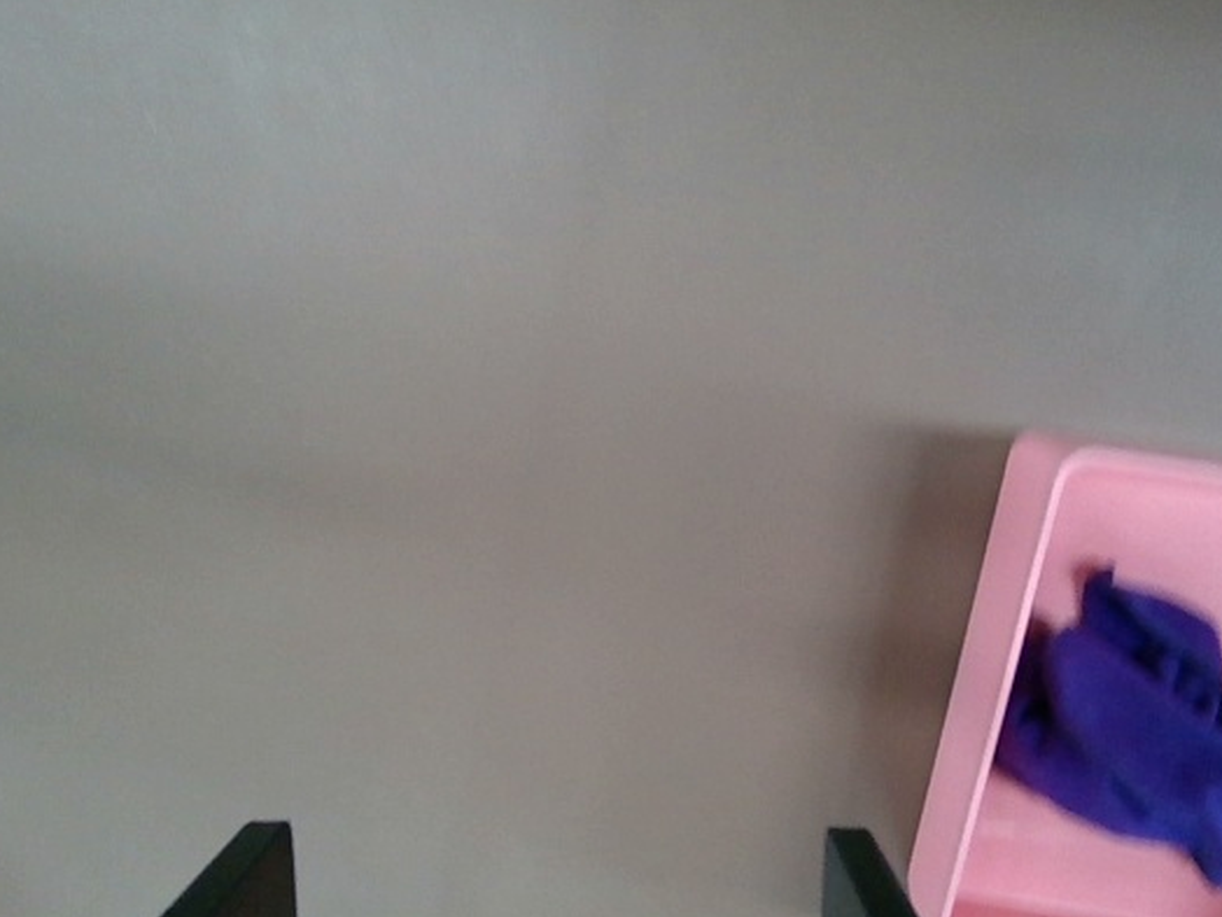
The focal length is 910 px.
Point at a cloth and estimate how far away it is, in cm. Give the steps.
Position in the image: (1148, 729)
Opposite edges: (1126, 837), (1221, 648)
Span in pixels = sqrt((1221 - 1126)^2 + (837 - 648)^2) = 212 px
Physical span: about 11.9 cm
Depth = focal length * physical span / span in pixels = 910 * 11.9 / 212 = 51.1 cm
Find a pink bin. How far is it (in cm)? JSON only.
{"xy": [973, 705], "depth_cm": 49.2}
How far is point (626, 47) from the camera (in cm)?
46.6
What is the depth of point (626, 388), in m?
0.513
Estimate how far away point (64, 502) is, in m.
0.573
